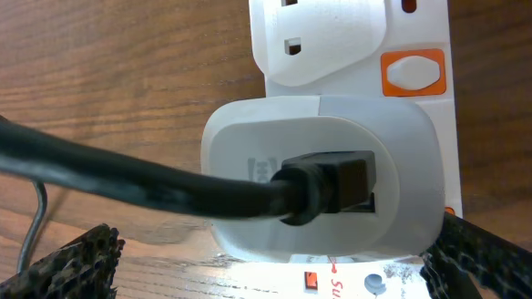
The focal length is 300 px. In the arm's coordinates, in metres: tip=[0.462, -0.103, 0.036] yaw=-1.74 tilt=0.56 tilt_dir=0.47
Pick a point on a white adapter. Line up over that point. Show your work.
White adapter: pixel (351, 26)
Spot straight below the gripper: (251, 242)
Gap right in the image ≈ 0.029 m
Gap up in the image ≈ 0.072 m
Image right, in the arm's axes = (cos(yaw), sin(yaw)) = (cos(-1.74), sin(-1.74)) = (-0.168, -0.986)
Image up, in the arm's axes = (-sin(yaw), cos(yaw)) = (0.986, -0.168)
Move = gap right × image right + gap up × image up = 0.029 × (-0.168, -0.986) + 0.072 × (0.986, -0.168) = (0.066, -0.041) m
Goal = tip + move = (0.462, -0.103) + (0.066, -0.041) = (0.528, -0.144) m
Length of the move = √(0.066² + (-0.041)²) = 0.078 m
Already lined up (within 0.02 m)? 0.078 ≥ 0.02, so no
